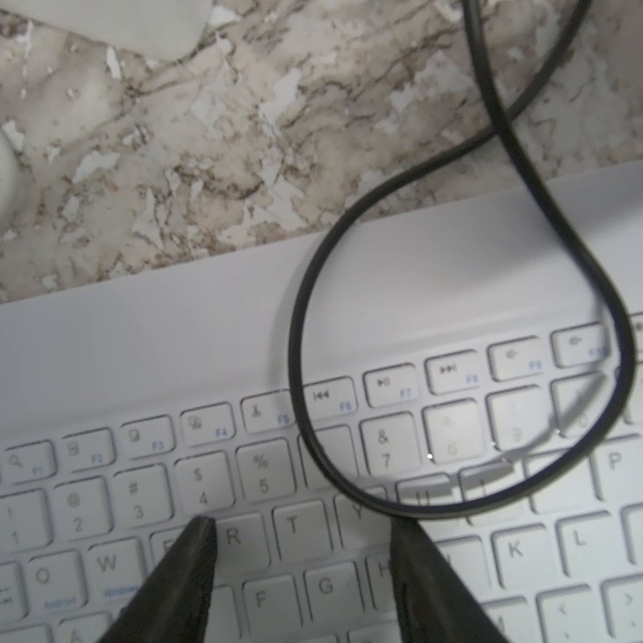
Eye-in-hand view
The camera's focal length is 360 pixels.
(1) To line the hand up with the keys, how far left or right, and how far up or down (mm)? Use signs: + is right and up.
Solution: (-2, +6)
